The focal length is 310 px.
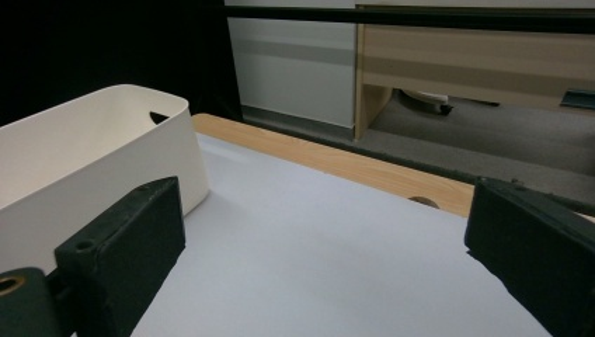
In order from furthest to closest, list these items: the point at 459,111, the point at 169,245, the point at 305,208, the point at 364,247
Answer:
the point at 459,111 → the point at 305,208 → the point at 364,247 → the point at 169,245

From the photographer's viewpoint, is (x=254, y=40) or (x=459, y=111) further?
(x=459, y=111)

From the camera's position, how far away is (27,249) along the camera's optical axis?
0.267m

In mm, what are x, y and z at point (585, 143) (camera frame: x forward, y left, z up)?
(1488, -1418, 118)

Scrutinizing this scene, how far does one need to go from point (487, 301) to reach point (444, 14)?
2.807 ft

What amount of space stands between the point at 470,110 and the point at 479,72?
0.714m

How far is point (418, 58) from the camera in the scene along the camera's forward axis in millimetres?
1288

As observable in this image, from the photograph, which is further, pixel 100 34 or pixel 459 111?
pixel 459 111

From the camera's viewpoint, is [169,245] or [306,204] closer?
[169,245]

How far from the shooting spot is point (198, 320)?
0.308 meters

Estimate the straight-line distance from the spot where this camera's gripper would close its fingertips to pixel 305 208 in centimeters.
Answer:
31.5

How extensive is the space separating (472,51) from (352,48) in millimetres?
484

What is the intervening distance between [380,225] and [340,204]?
6.3cm

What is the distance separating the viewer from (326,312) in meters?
0.304

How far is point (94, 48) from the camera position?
1.066 meters

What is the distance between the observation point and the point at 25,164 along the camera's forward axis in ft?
1.282

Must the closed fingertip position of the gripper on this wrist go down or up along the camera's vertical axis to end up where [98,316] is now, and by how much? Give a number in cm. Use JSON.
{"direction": "down", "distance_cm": 2.3}

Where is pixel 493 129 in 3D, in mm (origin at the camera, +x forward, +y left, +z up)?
(1645, -1066, 207)

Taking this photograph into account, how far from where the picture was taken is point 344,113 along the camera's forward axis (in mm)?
1615

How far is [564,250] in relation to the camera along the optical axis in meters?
0.065

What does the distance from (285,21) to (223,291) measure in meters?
1.412

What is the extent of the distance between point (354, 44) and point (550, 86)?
2.519 ft

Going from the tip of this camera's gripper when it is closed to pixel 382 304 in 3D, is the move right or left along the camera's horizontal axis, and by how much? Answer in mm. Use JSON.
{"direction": "right", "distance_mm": 77}

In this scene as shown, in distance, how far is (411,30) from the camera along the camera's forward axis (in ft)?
4.068

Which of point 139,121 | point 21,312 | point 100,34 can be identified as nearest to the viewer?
point 21,312

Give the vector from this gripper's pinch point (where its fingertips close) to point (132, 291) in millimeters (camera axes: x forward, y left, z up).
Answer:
(-44, 46, -21)

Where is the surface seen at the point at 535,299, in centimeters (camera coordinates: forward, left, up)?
(7.2, -5.6, -3.1)
